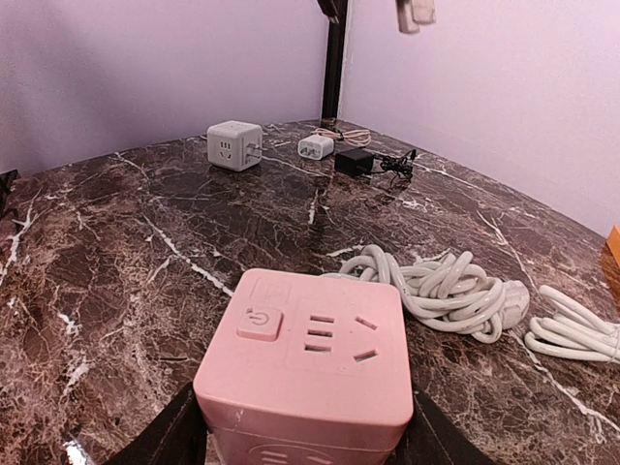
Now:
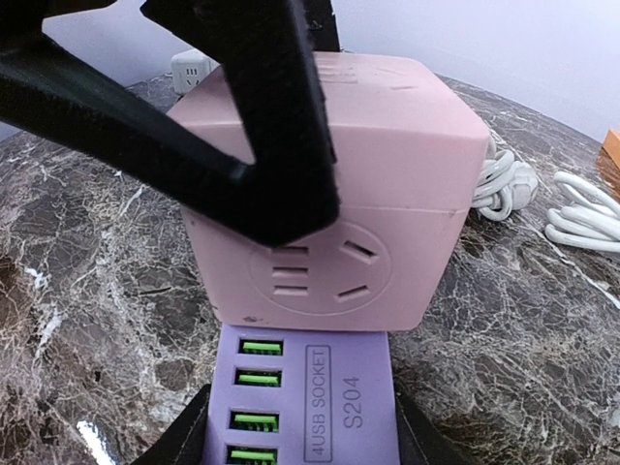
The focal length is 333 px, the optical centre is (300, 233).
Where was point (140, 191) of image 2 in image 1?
[168, 262]
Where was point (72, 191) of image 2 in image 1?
[105, 247]
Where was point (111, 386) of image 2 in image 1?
[128, 431]
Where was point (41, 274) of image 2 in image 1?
[72, 322]
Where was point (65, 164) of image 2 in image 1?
[100, 216]
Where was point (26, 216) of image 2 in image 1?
[61, 262]
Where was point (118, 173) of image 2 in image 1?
[149, 239]
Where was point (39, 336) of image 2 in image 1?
[67, 377]
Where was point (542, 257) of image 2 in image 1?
[516, 363]
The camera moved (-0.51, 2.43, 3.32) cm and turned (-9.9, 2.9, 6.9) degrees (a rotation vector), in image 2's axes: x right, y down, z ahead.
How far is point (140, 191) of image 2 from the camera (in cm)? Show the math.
Match in image 1: (168, 262)
Lens distortion: too large to triangulate
Estimated depth ≈ 22.6 cm
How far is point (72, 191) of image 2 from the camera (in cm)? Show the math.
Match in image 1: (105, 247)
Lens distortion: too large to triangulate
Estimated depth ≈ 22.9 cm
